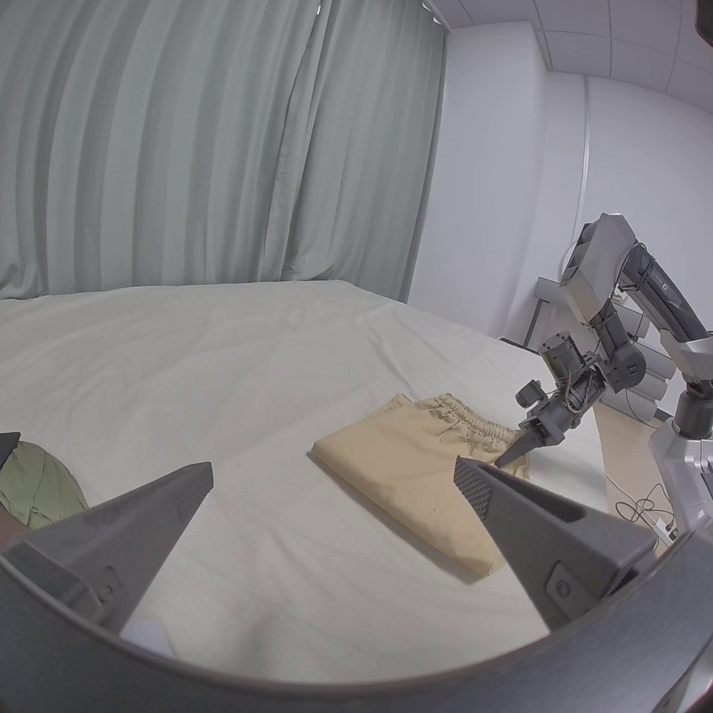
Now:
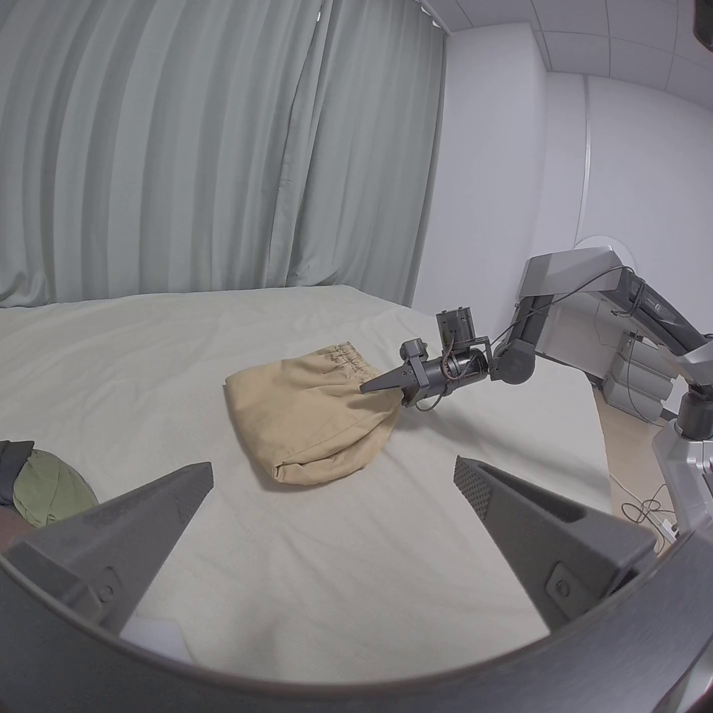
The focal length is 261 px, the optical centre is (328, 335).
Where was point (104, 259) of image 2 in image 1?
[97, 251]
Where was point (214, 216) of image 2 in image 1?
[209, 208]
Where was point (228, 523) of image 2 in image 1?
[215, 519]
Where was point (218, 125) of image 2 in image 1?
[214, 117]
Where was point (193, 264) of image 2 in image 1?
[187, 257]
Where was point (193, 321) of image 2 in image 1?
[185, 314]
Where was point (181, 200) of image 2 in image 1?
[175, 192]
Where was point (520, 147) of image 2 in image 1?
[518, 145]
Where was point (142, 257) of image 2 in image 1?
[136, 249]
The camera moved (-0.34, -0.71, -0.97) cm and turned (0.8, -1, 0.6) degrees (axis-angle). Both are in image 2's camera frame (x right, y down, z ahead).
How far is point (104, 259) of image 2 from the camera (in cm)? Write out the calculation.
Same point in image 1: (97, 251)
Lens distortion: too large to triangulate
Estimated depth ≈ 78.9 cm
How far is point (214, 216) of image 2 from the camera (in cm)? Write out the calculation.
Same point in image 1: (209, 208)
Lens distortion: too large to triangulate
Estimated depth ≈ 103.0 cm
